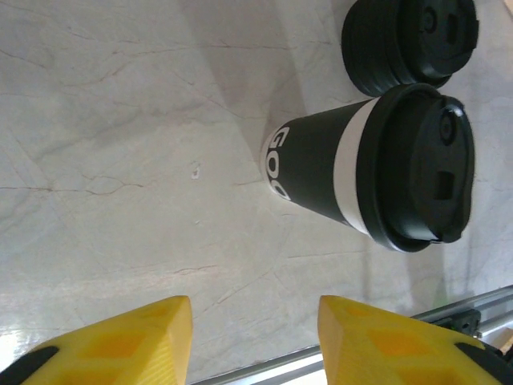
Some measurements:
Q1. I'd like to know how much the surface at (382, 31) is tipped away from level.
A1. 90°

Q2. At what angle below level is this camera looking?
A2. 58°

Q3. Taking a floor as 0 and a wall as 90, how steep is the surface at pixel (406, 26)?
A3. 64°

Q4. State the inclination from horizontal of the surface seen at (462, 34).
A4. 10°

